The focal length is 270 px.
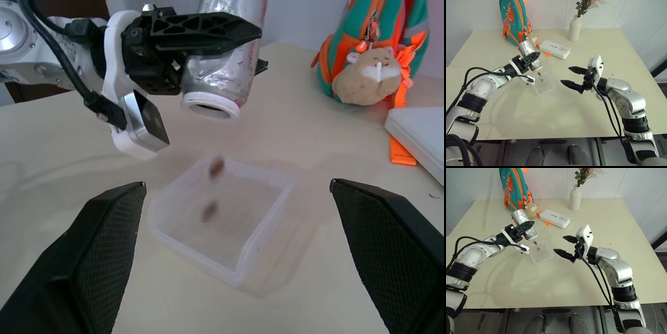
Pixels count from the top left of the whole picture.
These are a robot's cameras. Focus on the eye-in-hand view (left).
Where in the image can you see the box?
[267, 230]

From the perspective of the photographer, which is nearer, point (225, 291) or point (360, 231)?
point (360, 231)

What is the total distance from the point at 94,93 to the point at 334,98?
16.50 inches

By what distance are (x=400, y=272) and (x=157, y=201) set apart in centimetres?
25.3

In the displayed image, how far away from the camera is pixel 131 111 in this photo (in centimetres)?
19.1

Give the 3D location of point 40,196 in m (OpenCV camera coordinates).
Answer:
(-0.209, 0.036, 0.321)

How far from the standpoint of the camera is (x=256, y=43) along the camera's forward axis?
19.3 cm

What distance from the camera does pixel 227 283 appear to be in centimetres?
22.1

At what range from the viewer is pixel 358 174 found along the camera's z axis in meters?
0.32

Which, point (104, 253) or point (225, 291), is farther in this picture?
point (225, 291)

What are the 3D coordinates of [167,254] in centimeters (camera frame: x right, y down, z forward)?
(-4.5, 7.9, 24.5)

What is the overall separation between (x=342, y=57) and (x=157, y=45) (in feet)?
1.12

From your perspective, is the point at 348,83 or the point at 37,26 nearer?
the point at 37,26

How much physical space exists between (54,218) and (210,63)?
0.23 m

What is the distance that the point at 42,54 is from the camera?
0.22 meters

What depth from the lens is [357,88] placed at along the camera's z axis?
381mm

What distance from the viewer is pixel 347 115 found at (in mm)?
433

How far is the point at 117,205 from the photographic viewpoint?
3.04 inches
